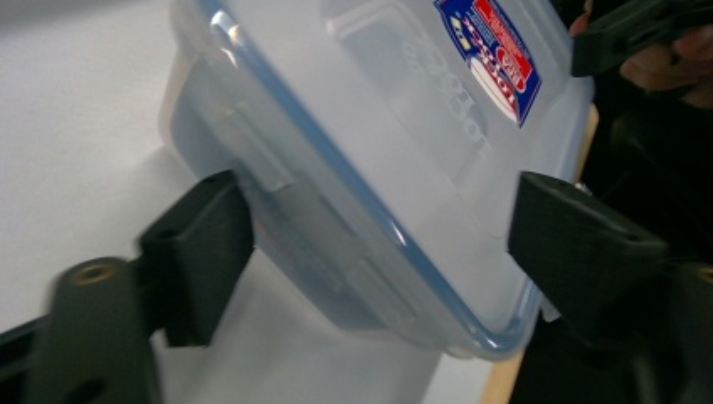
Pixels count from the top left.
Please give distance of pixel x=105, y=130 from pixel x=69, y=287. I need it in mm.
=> 84 mm
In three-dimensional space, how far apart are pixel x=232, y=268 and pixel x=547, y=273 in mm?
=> 77 mm
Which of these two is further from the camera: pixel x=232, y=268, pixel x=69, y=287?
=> Pixel x=232, y=268
